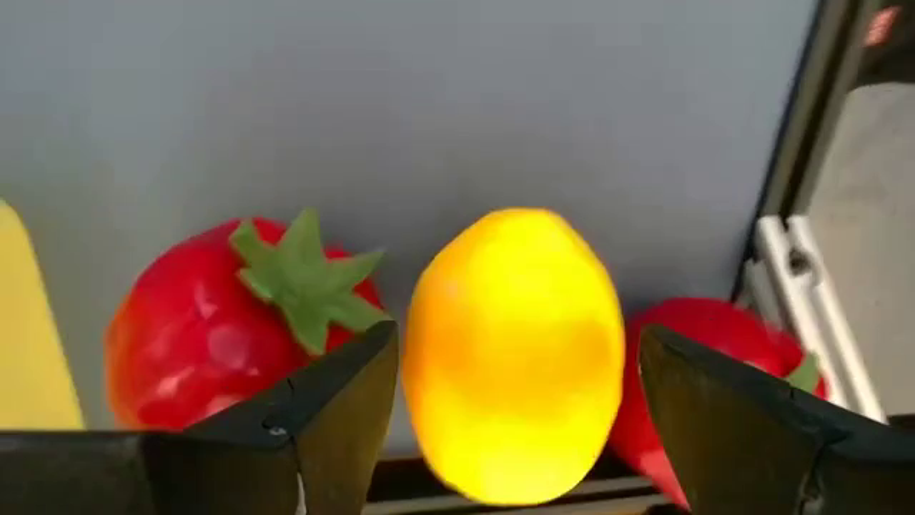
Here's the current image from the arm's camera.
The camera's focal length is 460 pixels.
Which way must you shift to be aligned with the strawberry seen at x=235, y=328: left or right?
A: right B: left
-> B
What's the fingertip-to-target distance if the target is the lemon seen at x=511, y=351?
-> 0.4 cm
